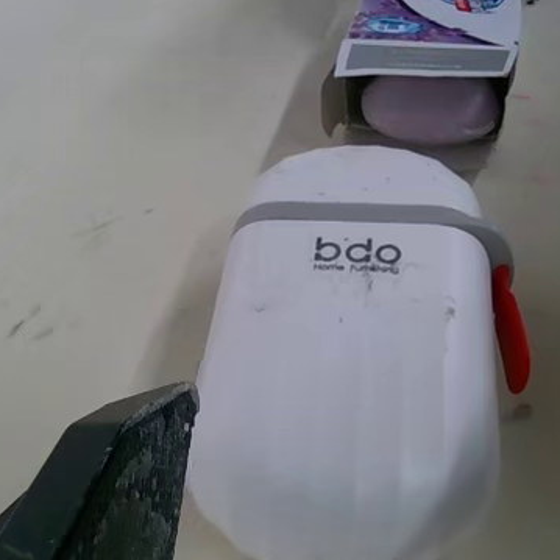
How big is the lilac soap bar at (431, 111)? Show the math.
Actual span ≈ 4.8 cm
Opposite edges: (362, 110), (499, 113)
Apparent span = √((499 - 362)² + (113 - 110)²) = 137 px
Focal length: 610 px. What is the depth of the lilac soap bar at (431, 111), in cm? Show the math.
Distance = focal length · actual span / apparent span = 610 · 4.8 / 137 = 21.4 cm
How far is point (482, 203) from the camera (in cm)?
19.8
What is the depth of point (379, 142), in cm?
22.2
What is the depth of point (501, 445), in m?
0.14
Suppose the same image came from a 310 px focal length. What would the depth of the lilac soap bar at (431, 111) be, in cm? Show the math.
Distance = focal length · actual span / apparent span = 310 · 4.8 / 137 = 10.9 cm
